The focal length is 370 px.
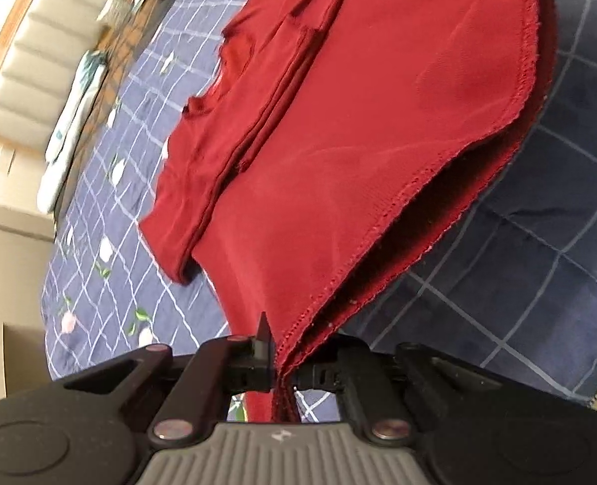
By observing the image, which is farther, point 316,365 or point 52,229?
point 52,229

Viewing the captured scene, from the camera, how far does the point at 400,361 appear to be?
3.53 inches

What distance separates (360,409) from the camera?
6.7 centimetres

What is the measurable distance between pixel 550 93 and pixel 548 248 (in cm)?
10.3

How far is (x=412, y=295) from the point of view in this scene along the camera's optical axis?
0.786ft

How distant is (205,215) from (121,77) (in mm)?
914

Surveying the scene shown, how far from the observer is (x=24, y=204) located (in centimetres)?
184.3

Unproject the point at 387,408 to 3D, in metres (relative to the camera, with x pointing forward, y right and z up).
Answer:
(0.067, 0.018, -0.033)

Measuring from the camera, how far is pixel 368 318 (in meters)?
0.26

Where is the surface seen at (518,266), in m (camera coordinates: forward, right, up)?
(0.197, 0.134, -0.015)

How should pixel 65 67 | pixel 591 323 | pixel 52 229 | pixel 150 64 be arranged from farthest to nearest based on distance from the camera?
pixel 52 229, pixel 65 67, pixel 150 64, pixel 591 323

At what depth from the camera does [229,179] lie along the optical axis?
0.38m

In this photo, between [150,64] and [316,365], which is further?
[150,64]

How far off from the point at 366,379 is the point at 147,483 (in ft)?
0.17

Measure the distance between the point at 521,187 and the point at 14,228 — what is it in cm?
226.7

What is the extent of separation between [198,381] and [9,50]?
1.99 m

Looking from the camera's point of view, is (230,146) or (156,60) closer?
(230,146)

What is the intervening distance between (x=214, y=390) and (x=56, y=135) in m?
1.57

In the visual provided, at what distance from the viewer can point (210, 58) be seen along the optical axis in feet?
1.69

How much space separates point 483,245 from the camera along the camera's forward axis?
0.702 feet

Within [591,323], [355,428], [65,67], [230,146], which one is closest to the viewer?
[355,428]

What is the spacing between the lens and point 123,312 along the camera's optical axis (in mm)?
536

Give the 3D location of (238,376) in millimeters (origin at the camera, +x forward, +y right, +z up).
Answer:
(96, -16, -37)
